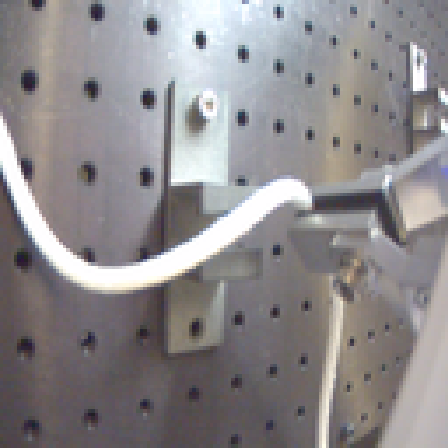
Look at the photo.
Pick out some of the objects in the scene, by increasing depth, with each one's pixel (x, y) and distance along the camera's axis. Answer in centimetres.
white cable: [148, 274]; 11.0 cm
metal mounting bracket: [197, 190]; 13.1 cm
silver screw: [208, 103]; 15.4 cm
metal pegboard: [316, 89]; 20.4 cm
metal mounting bracket: [428, 117]; 29.9 cm

